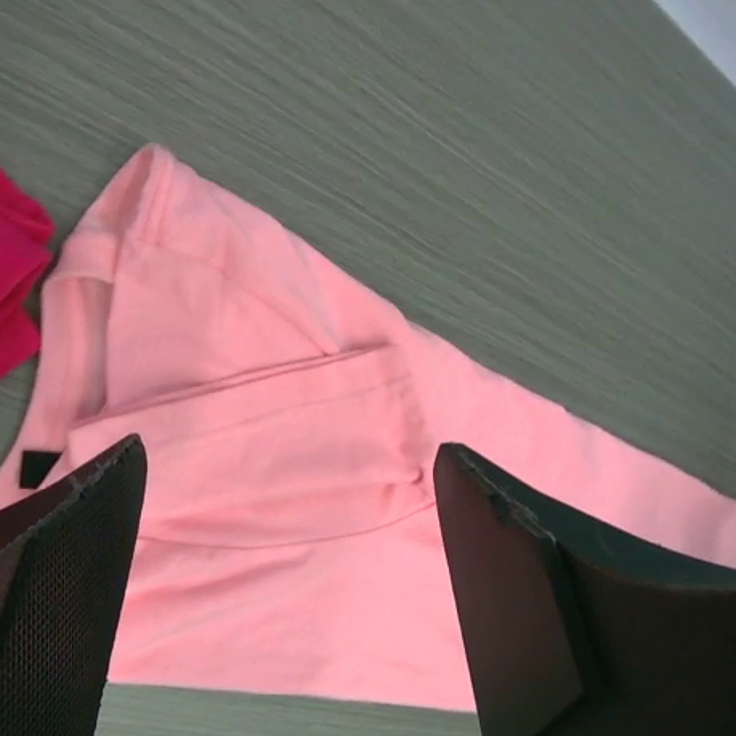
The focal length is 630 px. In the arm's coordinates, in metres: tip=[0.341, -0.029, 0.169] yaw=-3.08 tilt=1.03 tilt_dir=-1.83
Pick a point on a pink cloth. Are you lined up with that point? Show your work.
Pink cloth: pixel (292, 406)
Going straight down, the gripper lands at: (138, 439)
Gap right in the picture ≈ 0.074 m
Gap up in the picture ≈ 0.015 m
Picture right, in the arm's axes = (cos(yaw), sin(yaw)) = (cos(-3.08), sin(-3.08)) = (-0.998, -0.062)
Picture up, in the arm's axes = (-sin(yaw), cos(yaw)) = (0.062, -0.998)
Move = gap right * picture right + gap up * picture up = 0.074 * (-0.998, -0.062) + 0.015 * (0.062, -0.998) = (-0.073, -0.020) m
Goal = tip + move = (0.341, -0.029) + (-0.073, -0.020) = (0.268, -0.049) m
Distance to move = sqrt((-0.073)^2 + (-0.020)^2) = 0.076 m
Lined up (within 0.02 m)? 0.076 >= 0.02, so no
